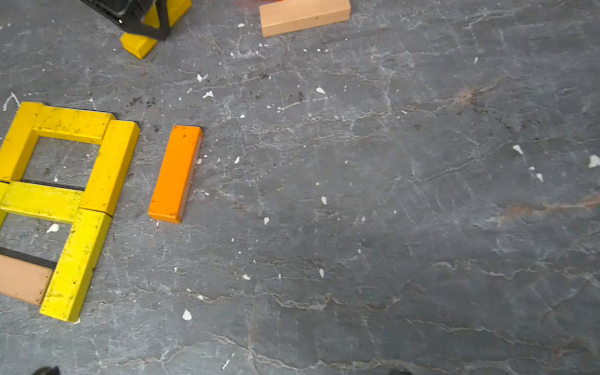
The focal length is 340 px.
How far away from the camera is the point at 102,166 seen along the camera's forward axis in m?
0.297

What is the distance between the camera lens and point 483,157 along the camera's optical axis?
1.019 feet

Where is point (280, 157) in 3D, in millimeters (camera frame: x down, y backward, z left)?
(-25, -313, 20)

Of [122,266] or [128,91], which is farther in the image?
[128,91]

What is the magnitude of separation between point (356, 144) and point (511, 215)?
121mm

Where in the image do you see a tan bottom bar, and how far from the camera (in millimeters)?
[10, 276], 257 millimeters

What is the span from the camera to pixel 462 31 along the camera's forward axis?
14.23 inches

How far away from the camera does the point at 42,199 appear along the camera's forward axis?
0.945ft

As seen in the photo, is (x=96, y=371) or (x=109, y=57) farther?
(x=109, y=57)

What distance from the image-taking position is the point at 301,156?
31.3 centimetres

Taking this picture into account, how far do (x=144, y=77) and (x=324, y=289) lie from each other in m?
0.281

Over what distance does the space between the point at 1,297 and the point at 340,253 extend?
30.6cm

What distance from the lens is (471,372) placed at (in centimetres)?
25.1

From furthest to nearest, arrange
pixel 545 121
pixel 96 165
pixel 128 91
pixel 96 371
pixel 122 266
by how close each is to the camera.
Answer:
pixel 128 91
pixel 545 121
pixel 96 165
pixel 122 266
pixel 96 371

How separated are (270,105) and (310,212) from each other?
109 millimetres

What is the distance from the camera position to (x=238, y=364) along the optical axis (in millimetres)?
249

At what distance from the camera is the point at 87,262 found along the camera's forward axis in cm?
26.3

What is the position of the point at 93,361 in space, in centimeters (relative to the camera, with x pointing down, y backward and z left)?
(13.1, -24.6, 16.6)

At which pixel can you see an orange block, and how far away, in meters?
(177, 173), 0.293 meters
